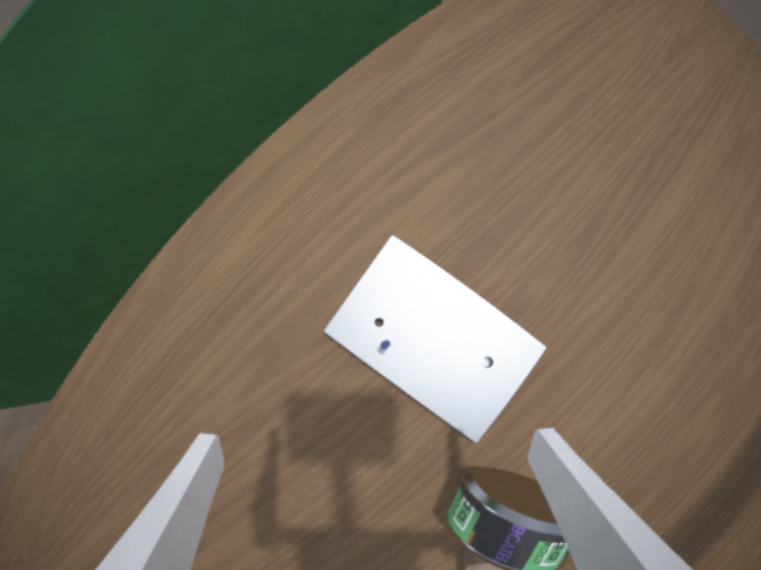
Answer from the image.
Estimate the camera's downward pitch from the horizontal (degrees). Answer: 82
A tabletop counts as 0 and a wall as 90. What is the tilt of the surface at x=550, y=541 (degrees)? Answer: 11
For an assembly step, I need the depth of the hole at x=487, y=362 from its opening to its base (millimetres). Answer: 11
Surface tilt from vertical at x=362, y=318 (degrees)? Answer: 90
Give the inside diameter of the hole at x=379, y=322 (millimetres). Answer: 7
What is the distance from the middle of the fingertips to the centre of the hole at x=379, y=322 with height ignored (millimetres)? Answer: 47
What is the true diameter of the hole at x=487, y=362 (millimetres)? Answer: 8
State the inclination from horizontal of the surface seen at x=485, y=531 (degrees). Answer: 41
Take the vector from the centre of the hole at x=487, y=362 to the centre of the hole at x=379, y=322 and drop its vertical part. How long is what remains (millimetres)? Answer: 76
